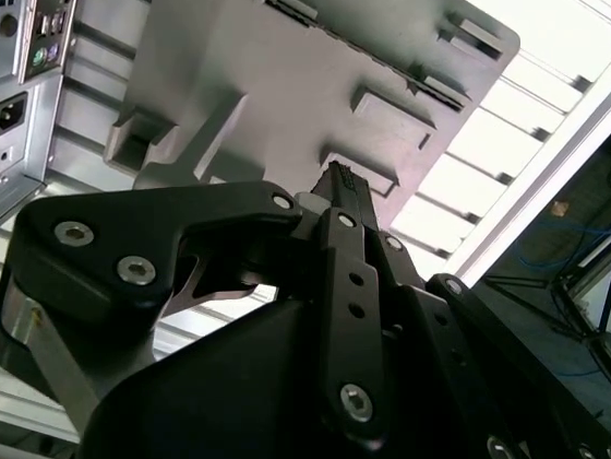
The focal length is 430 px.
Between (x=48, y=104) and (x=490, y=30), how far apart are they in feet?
0.978

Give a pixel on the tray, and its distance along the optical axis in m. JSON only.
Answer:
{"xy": [290, 58], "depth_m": 0.276}

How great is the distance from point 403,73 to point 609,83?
14.0 centimetres

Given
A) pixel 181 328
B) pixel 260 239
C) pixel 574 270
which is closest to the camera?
pixel 260 239

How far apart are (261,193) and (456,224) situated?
26.5 cm

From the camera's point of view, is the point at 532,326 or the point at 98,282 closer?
the point at 98,282

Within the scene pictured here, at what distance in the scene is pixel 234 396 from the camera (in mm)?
66

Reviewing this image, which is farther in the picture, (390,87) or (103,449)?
(390,87)

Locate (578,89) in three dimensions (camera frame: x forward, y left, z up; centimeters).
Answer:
(28.5, -18.5, 9.5)

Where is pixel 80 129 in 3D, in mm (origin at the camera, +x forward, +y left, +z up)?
(318, 167, 74)

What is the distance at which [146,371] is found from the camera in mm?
64

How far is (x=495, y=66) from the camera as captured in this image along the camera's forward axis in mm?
271

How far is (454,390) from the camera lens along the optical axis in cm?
7.6

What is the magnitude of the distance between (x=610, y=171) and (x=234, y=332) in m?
1.365

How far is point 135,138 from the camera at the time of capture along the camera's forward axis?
0.990 feet

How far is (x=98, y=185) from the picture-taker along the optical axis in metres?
0.344

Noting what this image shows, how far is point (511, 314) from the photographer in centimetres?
148.4

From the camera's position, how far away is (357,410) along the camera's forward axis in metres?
0.065
